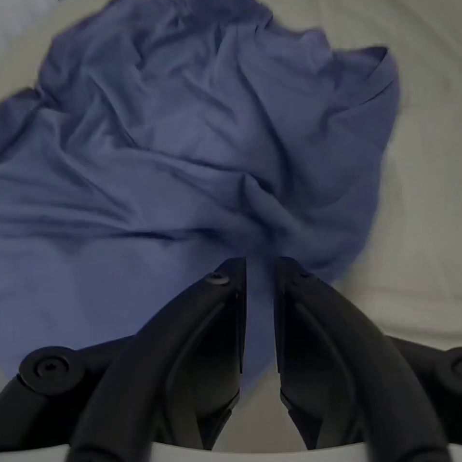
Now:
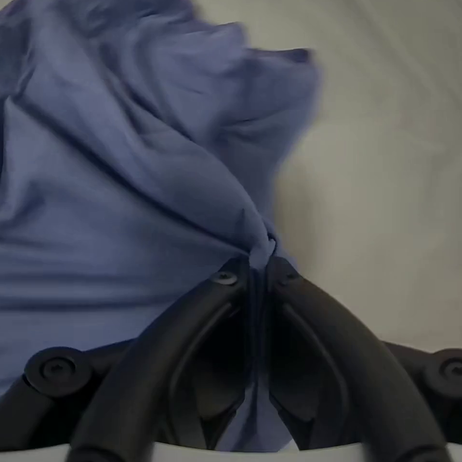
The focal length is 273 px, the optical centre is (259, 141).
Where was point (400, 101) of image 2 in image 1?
out of view
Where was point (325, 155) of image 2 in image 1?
[417, 137]
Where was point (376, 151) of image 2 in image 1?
[455, 132]
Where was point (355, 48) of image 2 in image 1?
[416, 46]
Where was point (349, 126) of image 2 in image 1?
[429, 112]
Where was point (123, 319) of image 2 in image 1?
hidden
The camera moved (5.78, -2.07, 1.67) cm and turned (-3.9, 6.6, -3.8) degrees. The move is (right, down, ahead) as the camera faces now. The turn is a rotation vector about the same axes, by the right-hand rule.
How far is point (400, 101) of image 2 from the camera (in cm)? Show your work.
Match in image 1: out of view, so can't triangulate
Depth ≈ 24.4 cm
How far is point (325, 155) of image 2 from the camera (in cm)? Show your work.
Match in image 1: (417, 137)
Lens distortion: too large to triangulate
Depth ≈ 20.0 cm
